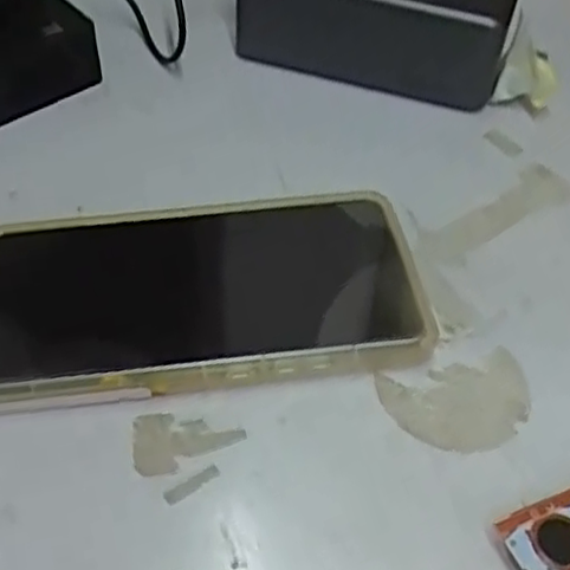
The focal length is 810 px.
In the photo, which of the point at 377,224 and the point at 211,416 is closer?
the point at 211,416

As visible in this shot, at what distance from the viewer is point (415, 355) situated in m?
0.295

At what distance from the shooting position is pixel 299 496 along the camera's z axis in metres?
0.262

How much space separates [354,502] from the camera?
262mm

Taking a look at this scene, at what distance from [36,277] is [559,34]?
29.6 cm

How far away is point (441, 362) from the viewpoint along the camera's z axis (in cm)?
29.9

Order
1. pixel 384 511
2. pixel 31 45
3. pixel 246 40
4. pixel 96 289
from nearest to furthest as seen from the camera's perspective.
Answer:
pixel 384 511 < pixel 96 289 < pixel 31 45 < pixel 246 40

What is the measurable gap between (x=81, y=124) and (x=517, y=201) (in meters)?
0.220

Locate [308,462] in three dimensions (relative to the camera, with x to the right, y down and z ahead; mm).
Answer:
(8, 60, 270)

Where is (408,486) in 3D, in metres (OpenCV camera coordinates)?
(0.041, 0.066, 0.268)

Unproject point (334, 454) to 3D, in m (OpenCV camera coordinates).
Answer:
(0.016, 0.057, 0.272)

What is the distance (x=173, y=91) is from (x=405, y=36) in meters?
0.124

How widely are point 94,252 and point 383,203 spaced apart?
0.402 feet

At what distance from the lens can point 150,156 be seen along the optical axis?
1.504 feet

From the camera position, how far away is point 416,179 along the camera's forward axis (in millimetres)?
432

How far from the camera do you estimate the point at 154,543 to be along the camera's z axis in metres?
0.249

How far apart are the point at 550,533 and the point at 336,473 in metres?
0.068

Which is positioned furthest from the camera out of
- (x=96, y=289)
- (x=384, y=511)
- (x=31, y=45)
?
(x=31, y=45)

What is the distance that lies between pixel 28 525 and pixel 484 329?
0.179 metres

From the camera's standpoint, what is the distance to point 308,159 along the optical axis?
0.448 m

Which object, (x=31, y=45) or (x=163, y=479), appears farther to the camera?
(x=31, y=45)

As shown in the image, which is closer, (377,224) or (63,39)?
(377,224)

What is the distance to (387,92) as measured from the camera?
0.407 meters
